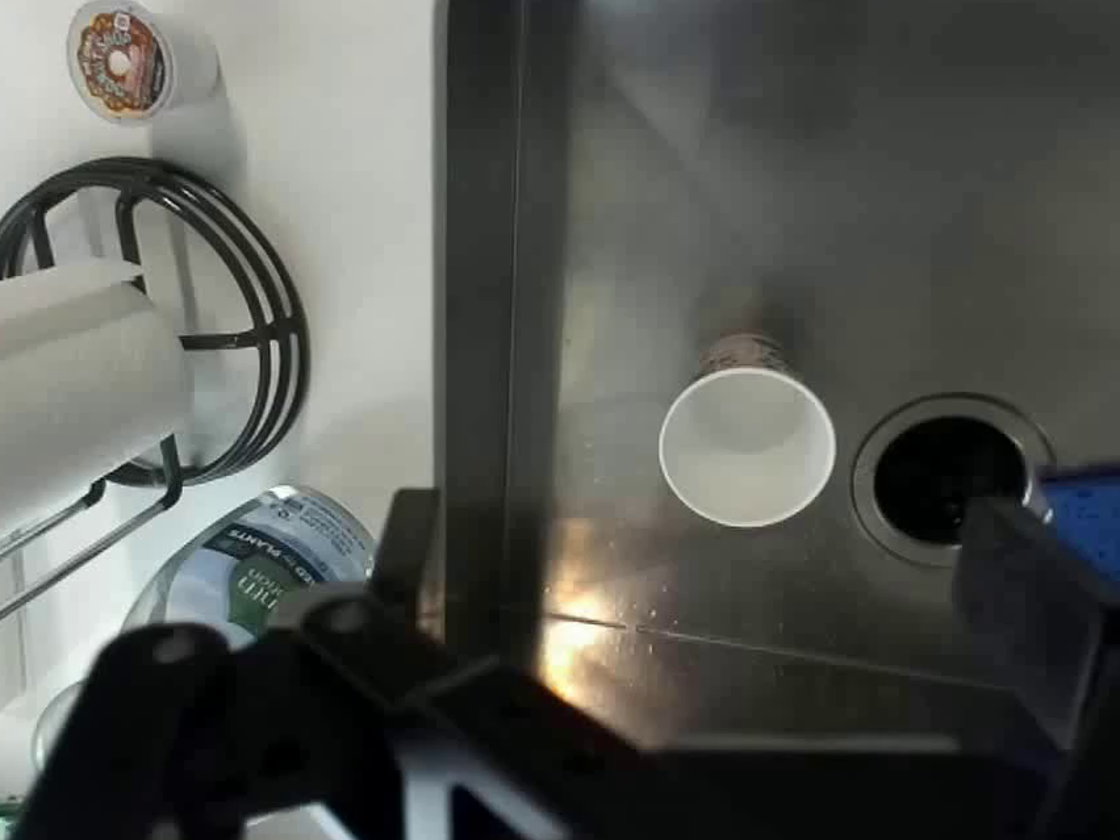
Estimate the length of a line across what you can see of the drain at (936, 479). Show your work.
True size ≈ 11.5 cm
Edges: (861, 524), (1033, 424)
Apparent size = √((1033 − 861)² + (524 − 424)²) = 199 px
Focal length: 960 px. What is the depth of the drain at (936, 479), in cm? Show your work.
Depth = focal length × true size / apparent size = 960 × 11.5 / 199 = 55.5 cm
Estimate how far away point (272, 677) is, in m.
0.11
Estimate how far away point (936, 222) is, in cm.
54.1
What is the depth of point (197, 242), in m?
0.47
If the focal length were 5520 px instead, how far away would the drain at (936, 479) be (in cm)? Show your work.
Depth = focal length × true size / apparent size = 5520 × 11.5 / 199 = 319.0 cm
